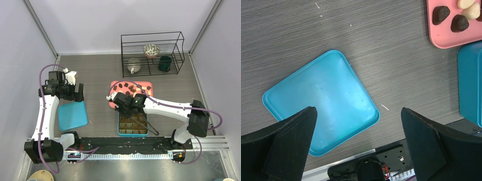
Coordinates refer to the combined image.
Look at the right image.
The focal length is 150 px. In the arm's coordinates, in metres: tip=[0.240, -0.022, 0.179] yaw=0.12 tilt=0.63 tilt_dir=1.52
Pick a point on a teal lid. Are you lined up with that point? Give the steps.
Teal lid: pixel (324, 94)
Going straight down, the gripper lands at: (349, 79)
Offset right in the picture ~ -0.053 m
Offset up in the picture ~ -0.030 m
Picture right, in the arm's axes = (cos(yaw), sin(yaw)) = (cos(0.12), sin(0.12)) = (0.993, 0.120)
Picture up, in the arm's axes = (-sin(yaw), cos(yaw)) = (-0.120, 0.993)
Move = offset right * picture right + offset up * picture up = -0.053 * (0.993, 0.120) + (-0.030) * (-0.120, 0.993) = (-0.049, -0.036) m
New position = tip + move = (0.240, -0.022) + (-0.049, -0.036) = (0.191, -0.058) m
Length of the move = sqrt((-0.049)**2 + (-0.036)**2) = 0.061 m
Lined up (within 0.02 m)? 0.061 >= 0.02, so no
